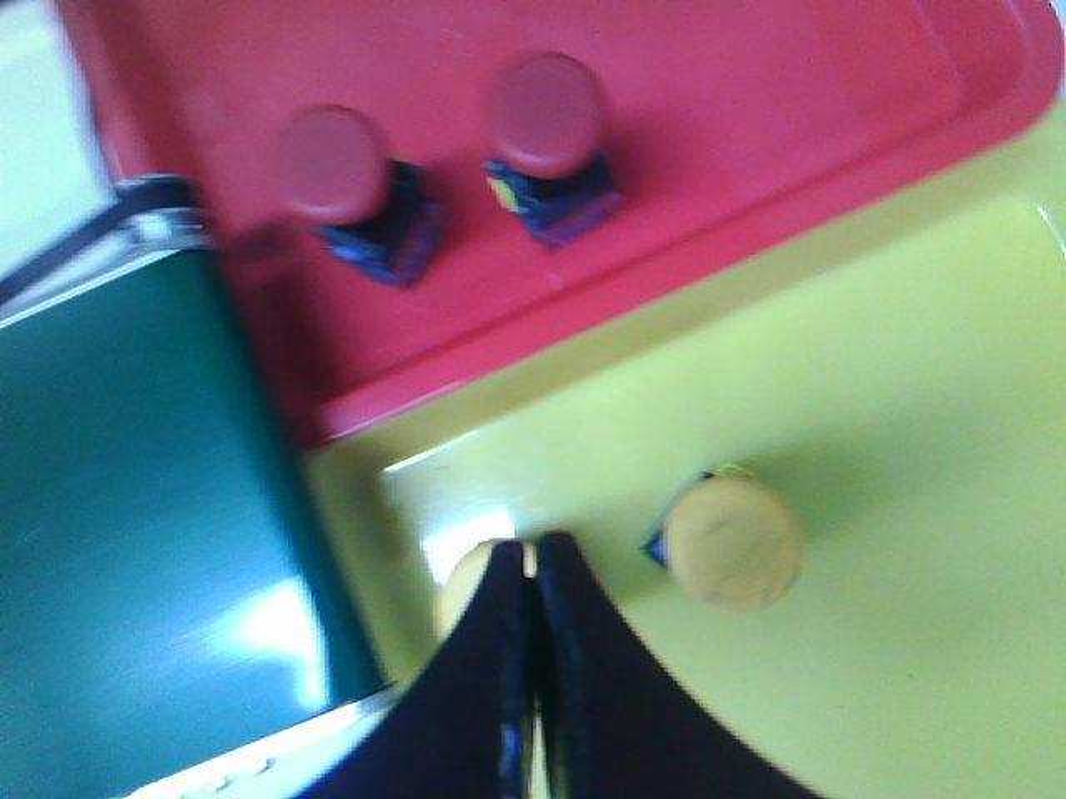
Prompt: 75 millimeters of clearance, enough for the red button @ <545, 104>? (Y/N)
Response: Y.

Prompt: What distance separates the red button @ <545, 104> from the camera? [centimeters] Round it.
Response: Approximately 25 centimeters.

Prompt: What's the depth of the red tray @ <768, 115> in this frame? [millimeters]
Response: Approximately 322 millimeters.

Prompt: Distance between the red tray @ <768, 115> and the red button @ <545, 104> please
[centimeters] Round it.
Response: Approximately 12 centimeters.

